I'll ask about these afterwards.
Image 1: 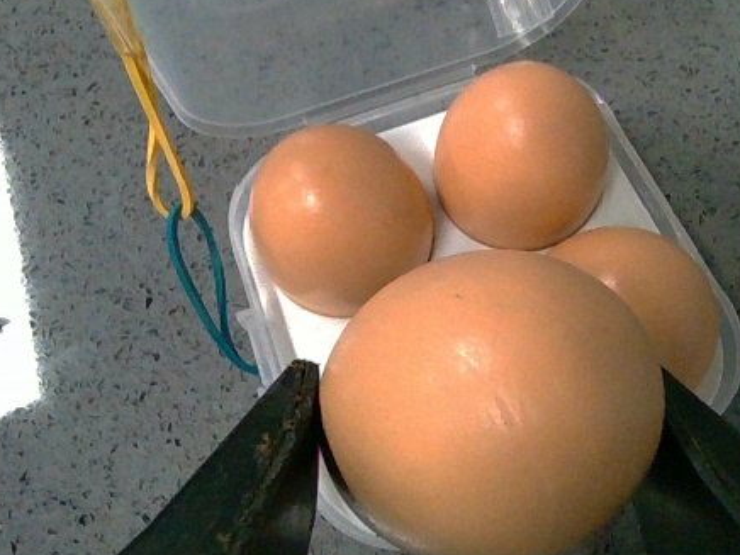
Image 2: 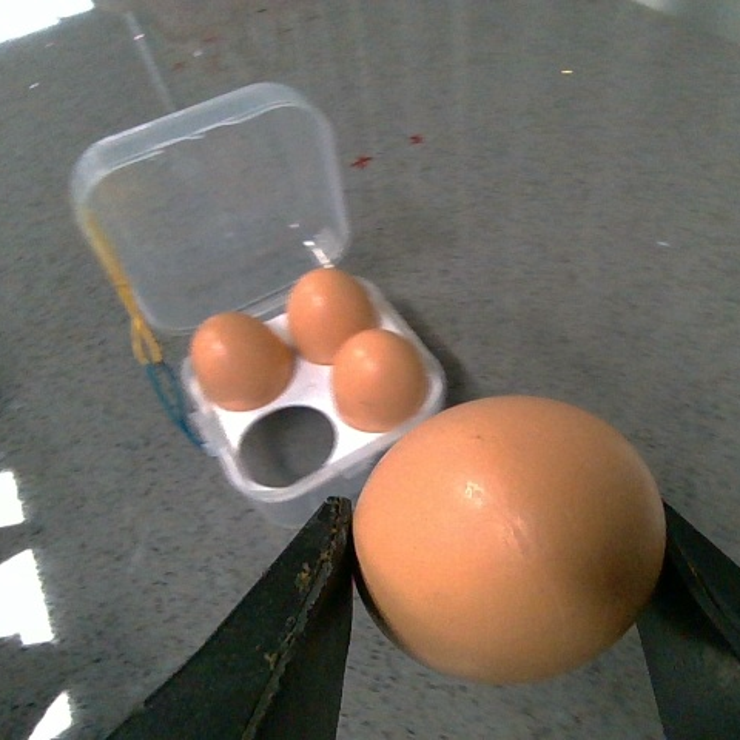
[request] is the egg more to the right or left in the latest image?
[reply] Right.
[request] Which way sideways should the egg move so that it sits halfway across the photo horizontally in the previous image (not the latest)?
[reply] Left.
